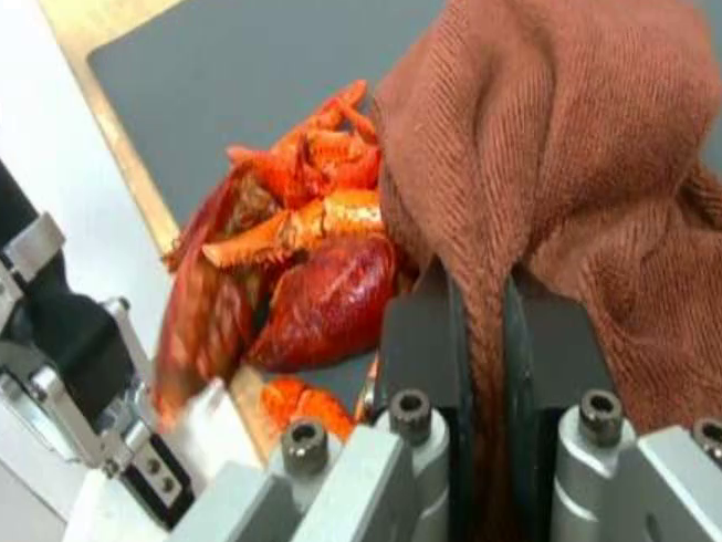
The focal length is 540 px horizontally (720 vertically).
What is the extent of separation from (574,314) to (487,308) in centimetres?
1.9

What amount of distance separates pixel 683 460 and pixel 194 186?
0.219 metres

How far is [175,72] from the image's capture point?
323 millimetres

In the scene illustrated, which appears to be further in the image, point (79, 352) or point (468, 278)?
point (79, 352)

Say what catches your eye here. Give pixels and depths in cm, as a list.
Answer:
- shrimp [296, 232]: 17.9 cm
- towel [583, 143]: 12.8 cm

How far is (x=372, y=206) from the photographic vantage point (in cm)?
17.2

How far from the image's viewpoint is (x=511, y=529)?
0.104 m

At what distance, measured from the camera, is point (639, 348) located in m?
0.119

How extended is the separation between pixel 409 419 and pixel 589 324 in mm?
40

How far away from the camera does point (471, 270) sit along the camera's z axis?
115 millimetres

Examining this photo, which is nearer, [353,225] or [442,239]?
[442,239]

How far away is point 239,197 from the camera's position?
0.630ft

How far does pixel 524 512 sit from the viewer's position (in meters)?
0.095

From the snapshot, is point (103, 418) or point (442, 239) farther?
point (103, 418)

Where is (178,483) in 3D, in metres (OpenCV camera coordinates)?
(-0.092, 0.082, 0.290)

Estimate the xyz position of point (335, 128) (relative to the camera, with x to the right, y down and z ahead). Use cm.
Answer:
(-0.9, -4.2, 21.5)

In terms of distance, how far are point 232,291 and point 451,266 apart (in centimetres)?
8.6

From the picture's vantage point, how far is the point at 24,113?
0.720 metres
